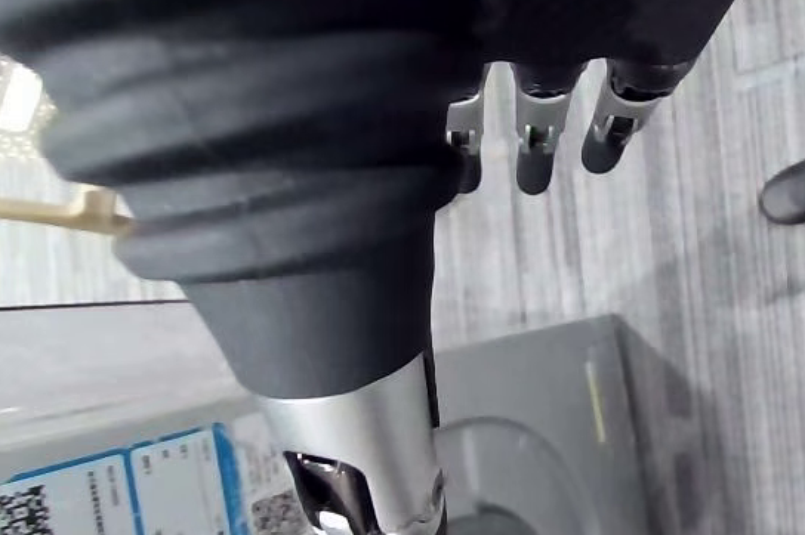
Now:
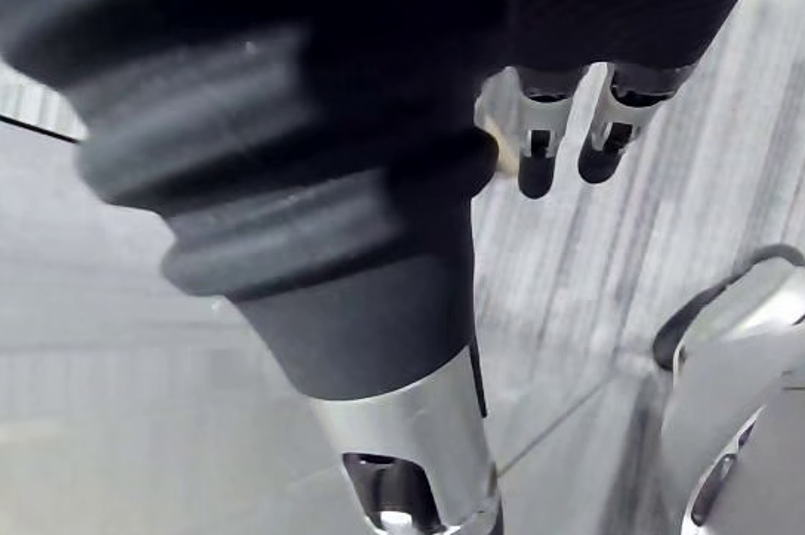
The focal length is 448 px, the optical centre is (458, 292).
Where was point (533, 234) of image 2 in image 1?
[489, 240]
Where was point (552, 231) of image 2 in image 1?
[503, 232]
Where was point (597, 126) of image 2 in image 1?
on the gripper
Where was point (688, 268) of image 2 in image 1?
[614, 215]
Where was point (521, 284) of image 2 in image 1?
[493, 282]
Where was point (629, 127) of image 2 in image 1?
on the gripper
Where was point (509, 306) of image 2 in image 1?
[491, 304]
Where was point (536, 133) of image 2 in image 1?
on the gripper
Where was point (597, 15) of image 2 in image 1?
on the gripper
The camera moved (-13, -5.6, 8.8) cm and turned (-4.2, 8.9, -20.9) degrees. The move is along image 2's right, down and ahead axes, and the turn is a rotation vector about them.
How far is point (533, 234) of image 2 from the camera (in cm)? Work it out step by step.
In image 1: (489, 240)
Lens distortion: small
With the camera's turn undone = (489, 240) rotated by (4.2, -8.9, 20.9) degrees = (443, 209)
Parallax in x = 443 - 533 = -90 px
Pixels from centre = 443 - 458 = -15 px
Depth = (focal length · move right - pixels from centre · move ahead) / parallax = (448 · (-13) - (-15) · 8.8) / (-90) = (-5824 - (-132)) / (-90) = -5692 / (-90) = 63.2 cm
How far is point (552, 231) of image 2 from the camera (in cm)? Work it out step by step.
In image 1: (503, 232)
Lens distortion: small
With the camera's turn undone = (503, 232) rotated by (4.2, -8.9, 20.9) degrees = (459, 207)
Parallax in x = 459 - 552 = -93 px
Pixels from centre = 459 - 458 = 1 px
Depth = (focal length · move right - pixels from centre · move ahead) / parallax = (448 · (-13) - 1 · 8.8) / (-93) = (-5824 - 8.8) / (-93) = -5832.8 / (-93) = 62.7 cm
